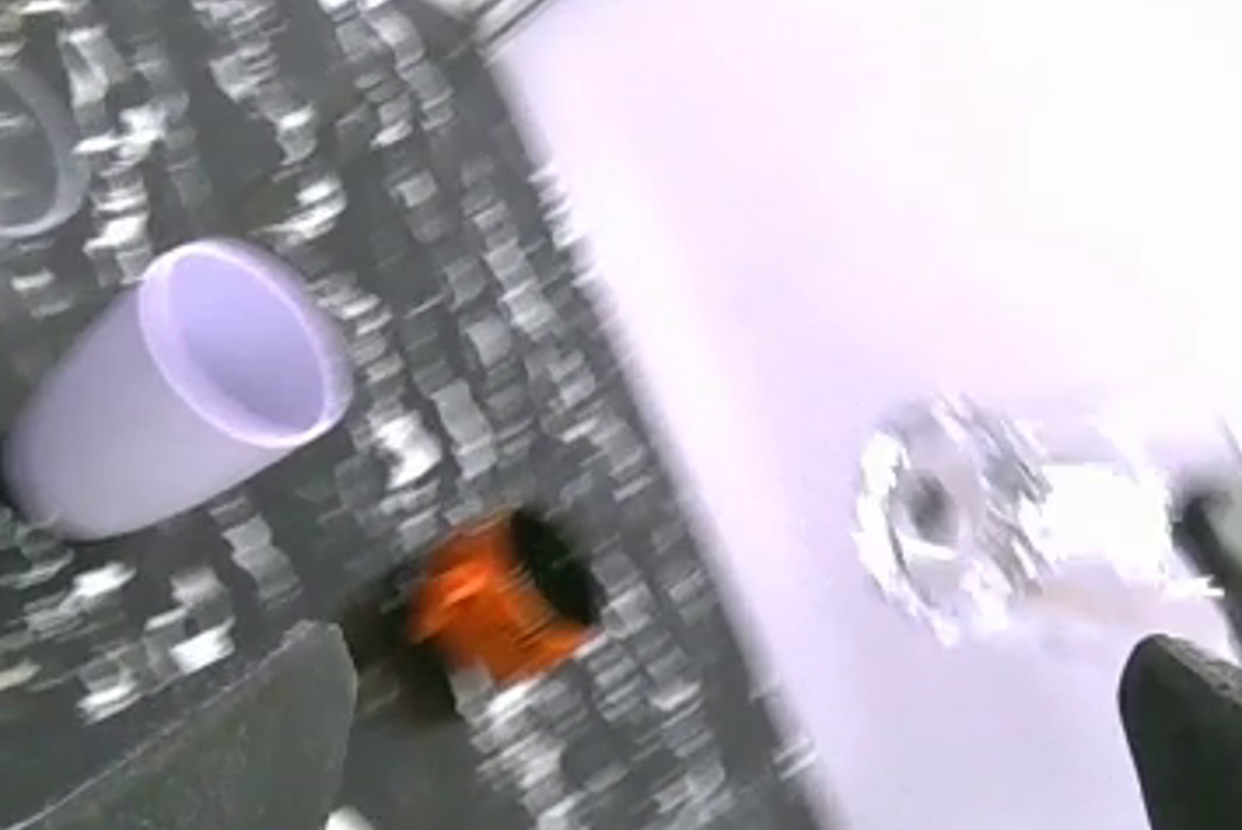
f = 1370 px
**Question:** Can the hand, opened 0.044 metres, get around the lavender cup at pixel column 85, row 464?
**Answer:** No

**Question:** What would a ruler say the lavender cup at pixel column 85, row 464 is, lengthwise?
**Answer:** It's about 0.126 metres long.

**Question:** From this vantage point, how far off is the lavender cup at pixel column 85, row 464?
**Answer:** 0.468 metres or so.

